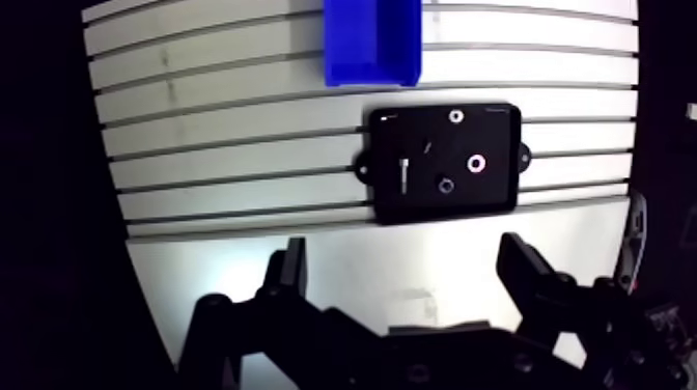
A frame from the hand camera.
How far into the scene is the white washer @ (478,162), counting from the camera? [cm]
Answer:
Looks like 50.2 centimetres.
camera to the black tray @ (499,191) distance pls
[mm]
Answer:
The camera is 518 millimetres from the black tray @ (499,191).
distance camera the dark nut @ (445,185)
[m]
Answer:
Around 0.511 metres.
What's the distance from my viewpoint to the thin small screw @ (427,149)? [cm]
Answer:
Somewhere near 49.5 centimetres.
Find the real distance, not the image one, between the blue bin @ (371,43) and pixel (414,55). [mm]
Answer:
My estimate is 76 millimetres.
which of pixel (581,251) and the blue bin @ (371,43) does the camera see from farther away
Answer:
The more distant is pixel (581,251).
